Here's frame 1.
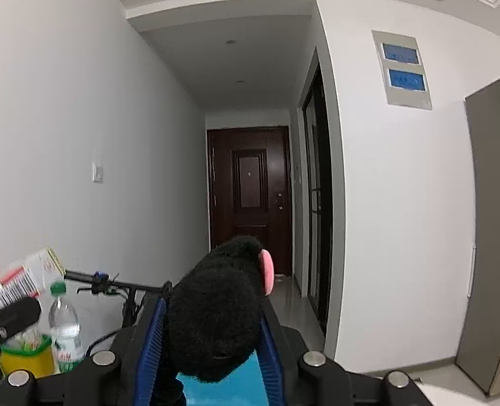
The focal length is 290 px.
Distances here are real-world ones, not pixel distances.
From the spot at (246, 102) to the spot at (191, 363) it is 4.0 m.
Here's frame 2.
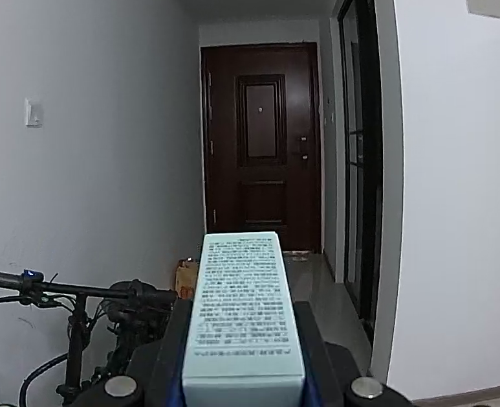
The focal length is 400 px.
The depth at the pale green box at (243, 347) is 0.1 m.
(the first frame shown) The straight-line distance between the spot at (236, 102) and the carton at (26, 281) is 4.0 m.
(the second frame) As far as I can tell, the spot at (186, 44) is 3.4 m from the camera.
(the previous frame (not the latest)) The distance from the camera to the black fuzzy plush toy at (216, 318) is 0.1 m.
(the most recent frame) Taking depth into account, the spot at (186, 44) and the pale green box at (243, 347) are 3.7 m apart.
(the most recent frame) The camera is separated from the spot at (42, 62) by 1.2 m.
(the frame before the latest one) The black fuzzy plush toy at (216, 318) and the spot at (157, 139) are 2.3 m apart.
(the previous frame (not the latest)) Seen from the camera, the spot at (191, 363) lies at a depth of 0.1 m.
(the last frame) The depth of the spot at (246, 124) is 4.0 m.
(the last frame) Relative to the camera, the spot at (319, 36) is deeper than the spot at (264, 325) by 3.7 m.
